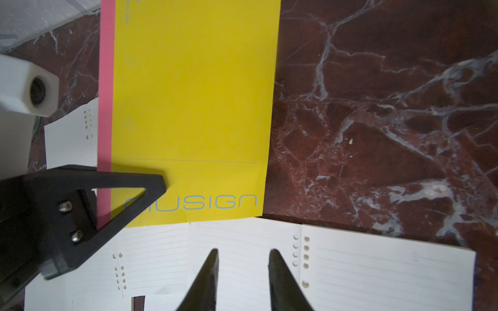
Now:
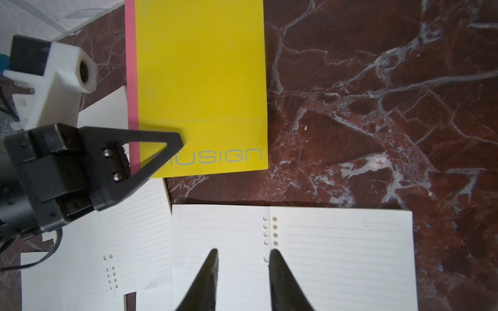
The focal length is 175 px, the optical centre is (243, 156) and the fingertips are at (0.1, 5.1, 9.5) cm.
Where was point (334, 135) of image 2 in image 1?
[384, 153]
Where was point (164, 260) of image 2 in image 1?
[178, 266]
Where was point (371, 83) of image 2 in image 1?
[436, 98]
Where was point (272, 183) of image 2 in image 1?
[306, 198]
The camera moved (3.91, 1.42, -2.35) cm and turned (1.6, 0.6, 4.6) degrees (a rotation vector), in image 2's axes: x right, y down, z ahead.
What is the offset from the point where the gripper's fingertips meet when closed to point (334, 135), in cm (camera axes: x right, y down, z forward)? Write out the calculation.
In image 1: (384, 153)
Lens distortion: small
With the camera's turn undone = (384, 153) rotated by (-1.6, -0.6, -4.6) degrees = (380, 147)
Shift in x = 380 − 334 = 46 px
Pixels from centre = 380 − 243 = 137 px
Depth = (focal length × move right − pixels from centre × move ahead) / shift = (175 × 3.91 − 137 × (-2.35)) / 46 = (684.25 − (-321.95)) / 46 = 1006.2 / 46 = 21.9 cm
Right of the camera = (x − centre x) × depth / focal length = (334 − 243) × 21.9 / 175 = 11.4 cm
Down from the camera = (y − centre y) × depth / focal length = (135 − 156) × 21.9 / 175 = -2.6 cm
Offset = (right, down, depth) − fingertips = (11.4, -2.6, 21.9) − (0.1, 5.1, 9.5) = (11.3, -7.7, 12.4) cm
If I closed now, would that point be between the fingertips? no
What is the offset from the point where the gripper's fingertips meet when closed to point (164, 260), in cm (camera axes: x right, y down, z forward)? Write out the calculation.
In image 1: (178, 266)
Lens distortion: small
With the camera's turn undone = (178, 266) rotated by (-1.6, -0.6, -4.6) degrees = (184, 278)
Shift in x = 184 − 164 = 20 px
Pixels from centre = 184 − 243 = -59 px
Depth = (focal length × move right − pixels from centre × move ahead) / shift = (175 × 3.91 − (-59) × (-2.35)) / 20 = (684.25 − 138.65) / 20 = 545.6 / 20 = 27.3 cm
Right of the camera ≈ -12.4 cm
Down from the camera ≈ 15.2 cm
Offset = (right, down, depth) − fingertips = (-12.4, 15.2, 27.3) − (0.1, 5.1, 9.5) = (-12.5, 10.1, 17.8) cm
If I closed now, would that point be between the fingertips? no
